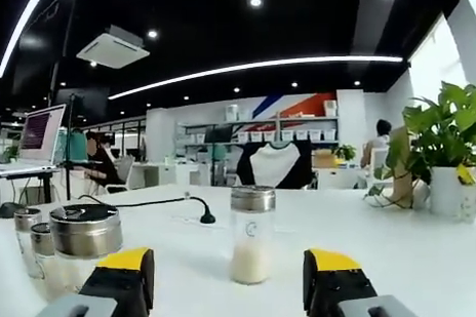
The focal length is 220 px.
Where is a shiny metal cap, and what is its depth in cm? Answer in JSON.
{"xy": [247, 198], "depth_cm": 23.7}
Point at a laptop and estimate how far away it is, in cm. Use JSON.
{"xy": [47, 119], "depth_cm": 64.2}
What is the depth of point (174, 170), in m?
3.44
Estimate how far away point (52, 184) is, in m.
1.51
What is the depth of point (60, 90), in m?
1.60
